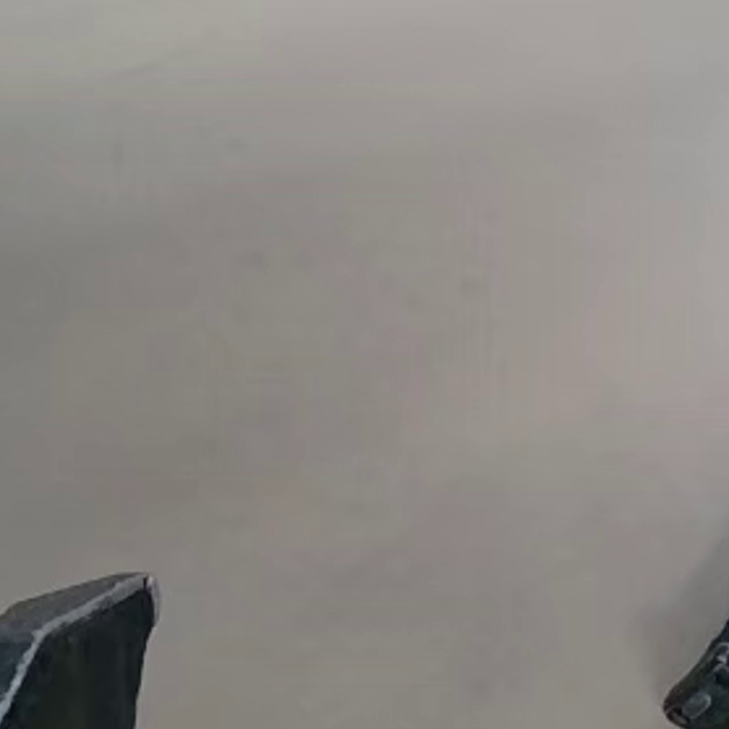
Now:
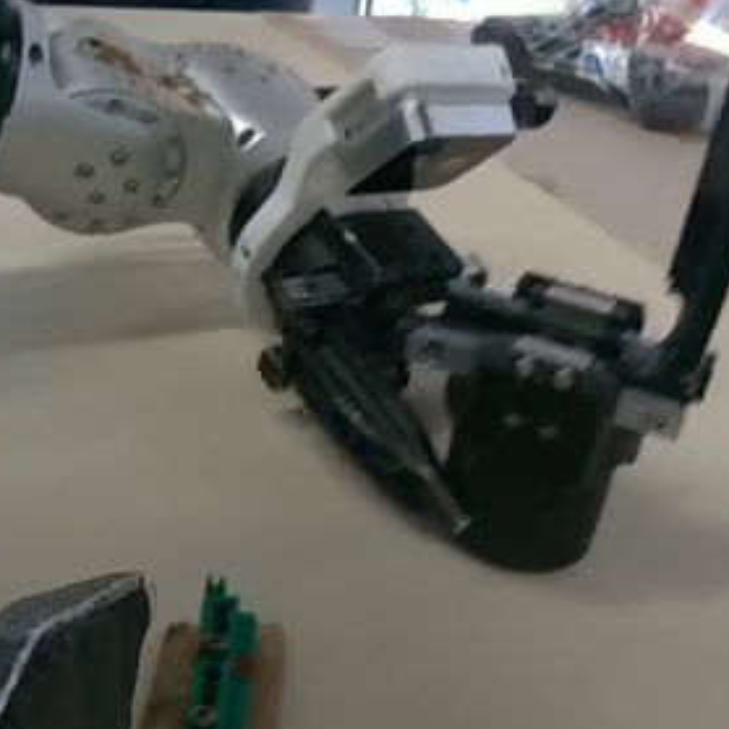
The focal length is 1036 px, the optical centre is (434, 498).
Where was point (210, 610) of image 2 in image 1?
out of view
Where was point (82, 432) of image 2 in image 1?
out of view
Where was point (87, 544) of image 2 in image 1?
out of view
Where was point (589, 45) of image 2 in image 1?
out of view
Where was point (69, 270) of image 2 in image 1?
out of view
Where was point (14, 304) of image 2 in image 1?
out of view
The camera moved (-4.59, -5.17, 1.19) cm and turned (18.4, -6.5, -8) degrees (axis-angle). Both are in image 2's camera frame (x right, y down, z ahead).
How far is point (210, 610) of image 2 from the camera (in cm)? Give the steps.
In image 1: out of view, so can't triangulate
Depth ≈ 23.7 cm
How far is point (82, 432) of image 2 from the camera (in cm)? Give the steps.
In image 1: out of view, so can't triangulate
Depth ≈ 30.3 cm
